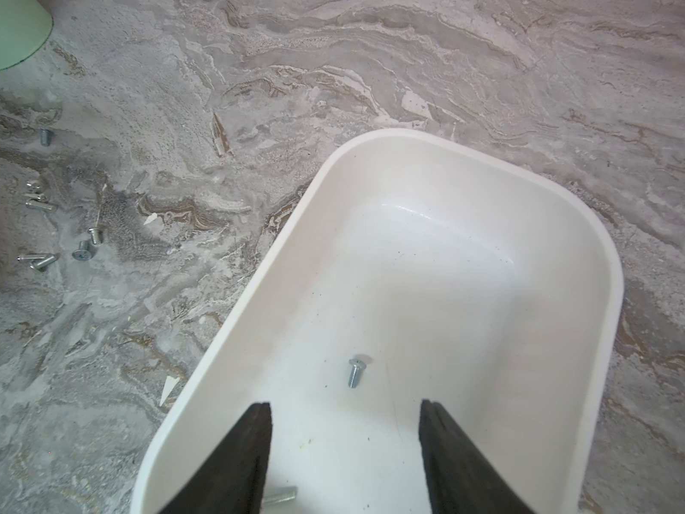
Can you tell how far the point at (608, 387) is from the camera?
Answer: 182 millimeters
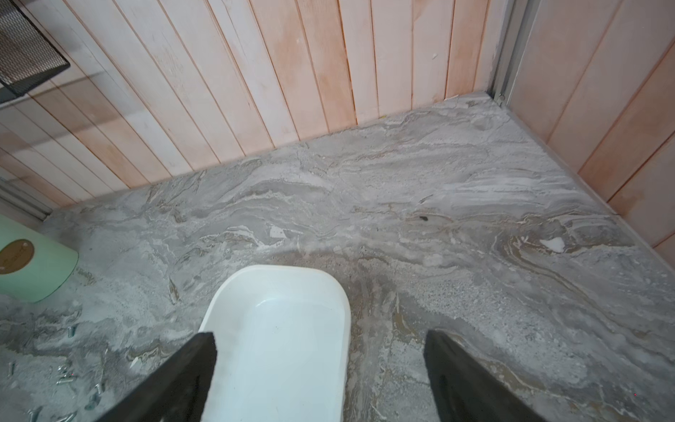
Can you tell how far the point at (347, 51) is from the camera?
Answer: 447 millimeters
